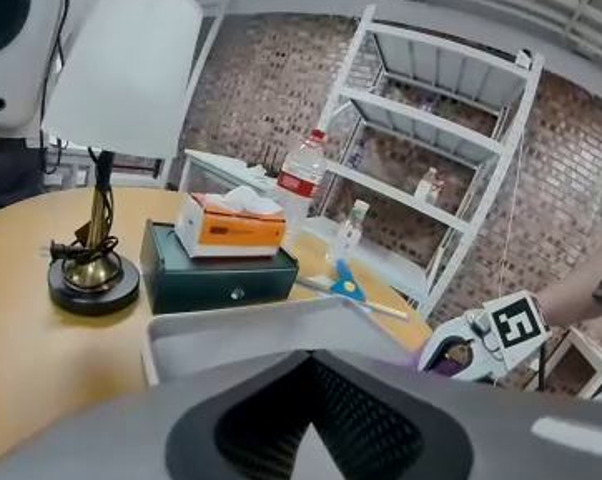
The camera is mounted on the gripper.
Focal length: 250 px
Checking the spot at pixel (207,389) against the spot at pixel (238,135), the farther from the camera turns out to be the spot at pixel (238,135).
In the real scene, the spot at pixel (378,258) and the spot at pixel (238,135) are separated by 6.0 feet, point to point.
From the viewpoint of this photo, the spot at pixel (384,329) is 1.5 feet away.
Along the camera's viewing axis, the spot at pixel (378,258) is 4.9 feet out.
From the viewpoint of this photo, the spot at pixel (248,125) is 7.6 feet away.
